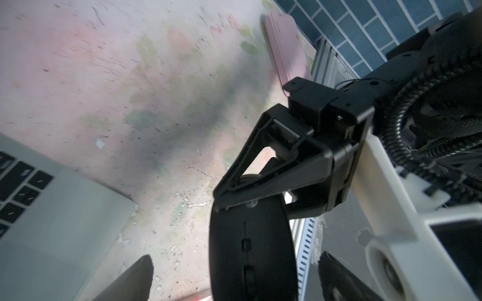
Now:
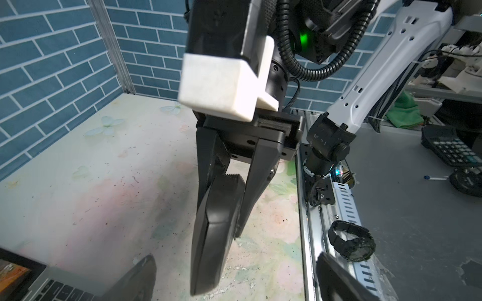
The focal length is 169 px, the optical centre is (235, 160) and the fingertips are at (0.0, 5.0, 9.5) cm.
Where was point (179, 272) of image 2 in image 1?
[158, 174]
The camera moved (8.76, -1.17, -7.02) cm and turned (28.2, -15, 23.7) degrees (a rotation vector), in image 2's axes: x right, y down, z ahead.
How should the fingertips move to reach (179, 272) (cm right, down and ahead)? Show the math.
In image 1: (158, 174)
Lens distortion: small
Corrected for the turn = (158, 174) rotated by (-28.2, 15, -23.7) degrees = (228, 289)
Shift in x = 228 − 179 = 49 px
Pixels from centre = 228 − 235 = -7 px
Depth = (focal length × move right − pixels from centre × move ahead) / shift = (169 × 8.76 − (-7) × (-7.02)) / 49 = (1480.44 − 49.14) / 49 = 1431.3 / 49 = 29.2 cm
Right of the camera ≈ -9.7 cm
Down from the camera ≈ 18.0 cm
Offset = (right, down, depth) − fingertips = (-9.7, 18.0, 29.2) − (0.0, 5.0, 9.5) = (-9.7, 13.0, 19.7) cm
If I closed now, would that point be between the fingertips? no
